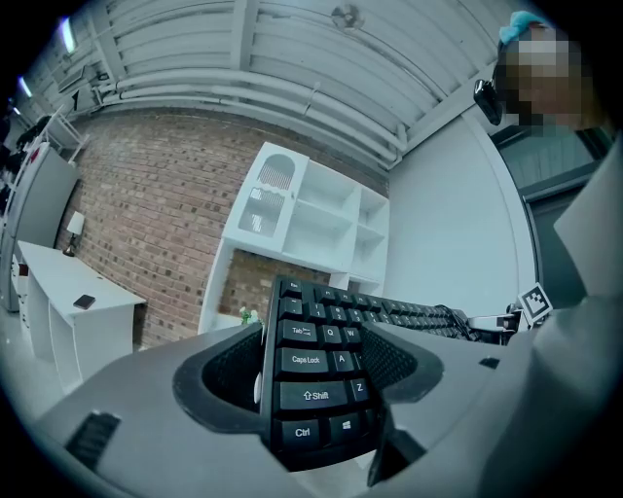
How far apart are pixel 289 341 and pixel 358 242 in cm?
118.1

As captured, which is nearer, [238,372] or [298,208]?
[238,372]

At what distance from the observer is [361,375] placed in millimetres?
91

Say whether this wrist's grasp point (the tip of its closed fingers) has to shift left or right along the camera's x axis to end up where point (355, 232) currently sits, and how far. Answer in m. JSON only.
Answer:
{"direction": "right", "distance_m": 0.275}

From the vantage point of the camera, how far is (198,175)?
2.996ft

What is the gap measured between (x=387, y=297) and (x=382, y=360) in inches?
54.53

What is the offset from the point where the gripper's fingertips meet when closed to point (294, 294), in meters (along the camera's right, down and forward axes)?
(-0.022, -0.015, 0.012)

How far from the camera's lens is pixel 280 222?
0.74 metres

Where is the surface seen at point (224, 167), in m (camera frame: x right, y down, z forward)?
(-0.697, -0.662, 0.992)

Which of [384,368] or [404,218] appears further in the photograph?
[404,218]

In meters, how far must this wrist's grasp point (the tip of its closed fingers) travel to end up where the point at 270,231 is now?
0.66

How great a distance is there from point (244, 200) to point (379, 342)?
787mm

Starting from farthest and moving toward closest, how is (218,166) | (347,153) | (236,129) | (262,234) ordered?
(347,153) → (236,129) → (218,166) → (262,234)

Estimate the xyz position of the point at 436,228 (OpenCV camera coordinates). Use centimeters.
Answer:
(99.5, -17.2, 94.9)

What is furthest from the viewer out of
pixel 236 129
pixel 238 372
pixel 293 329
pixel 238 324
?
pixel 236 129

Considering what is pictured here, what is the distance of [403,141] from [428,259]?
1166mm

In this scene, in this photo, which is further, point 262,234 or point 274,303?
point 262,234

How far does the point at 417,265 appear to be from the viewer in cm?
104.9

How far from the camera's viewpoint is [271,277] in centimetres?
98.9

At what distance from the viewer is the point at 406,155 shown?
1.37 m

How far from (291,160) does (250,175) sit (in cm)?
27.3

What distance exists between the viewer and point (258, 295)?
0.94 m

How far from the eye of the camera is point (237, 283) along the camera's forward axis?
908 millimetres

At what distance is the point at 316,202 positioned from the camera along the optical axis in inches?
43.80

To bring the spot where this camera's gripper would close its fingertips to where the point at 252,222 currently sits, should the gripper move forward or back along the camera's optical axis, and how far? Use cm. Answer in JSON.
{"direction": "forward", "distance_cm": 58.9}

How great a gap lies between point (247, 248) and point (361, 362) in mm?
815

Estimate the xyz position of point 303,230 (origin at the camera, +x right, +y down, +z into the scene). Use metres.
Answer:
(-0.056, -0.142, 1.045)
